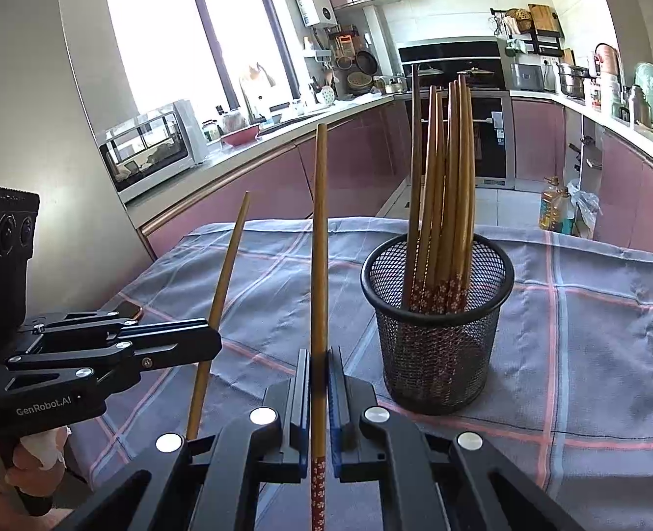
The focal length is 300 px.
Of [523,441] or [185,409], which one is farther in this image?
[185,409]

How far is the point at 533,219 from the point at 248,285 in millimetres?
1933

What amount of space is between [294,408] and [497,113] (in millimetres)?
2343

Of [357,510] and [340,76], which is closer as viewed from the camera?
[357,510]

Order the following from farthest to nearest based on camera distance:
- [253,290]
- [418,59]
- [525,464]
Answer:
[418,59], [253,290], [525,464]

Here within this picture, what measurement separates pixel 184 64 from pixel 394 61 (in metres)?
1.866

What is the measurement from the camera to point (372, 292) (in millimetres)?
156

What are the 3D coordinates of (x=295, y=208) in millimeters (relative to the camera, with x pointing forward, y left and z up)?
(1177, 122, 226)

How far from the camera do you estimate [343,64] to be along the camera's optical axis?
2.290 meters

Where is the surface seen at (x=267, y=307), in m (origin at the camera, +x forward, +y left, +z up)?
(0.321, 0.064, -0.045)

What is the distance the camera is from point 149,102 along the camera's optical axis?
115.1 centimetres

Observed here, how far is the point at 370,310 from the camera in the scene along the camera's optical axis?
283 millimetres

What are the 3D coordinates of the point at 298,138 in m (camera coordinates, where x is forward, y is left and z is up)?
(1.159, 0.110, 0.524)

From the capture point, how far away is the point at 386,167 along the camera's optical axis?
2057mm

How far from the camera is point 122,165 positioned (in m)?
0.735

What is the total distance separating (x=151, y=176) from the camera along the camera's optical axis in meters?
0.816

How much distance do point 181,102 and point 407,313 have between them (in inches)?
40.32

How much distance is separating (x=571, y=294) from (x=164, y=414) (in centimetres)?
39.6

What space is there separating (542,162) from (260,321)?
7.699 feet

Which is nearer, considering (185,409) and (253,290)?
(185,409)

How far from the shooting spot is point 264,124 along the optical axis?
160.3 cm

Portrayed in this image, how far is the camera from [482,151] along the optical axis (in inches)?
76.95

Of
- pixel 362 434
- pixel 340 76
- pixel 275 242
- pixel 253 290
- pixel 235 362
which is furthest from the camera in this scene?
pixel 340 76
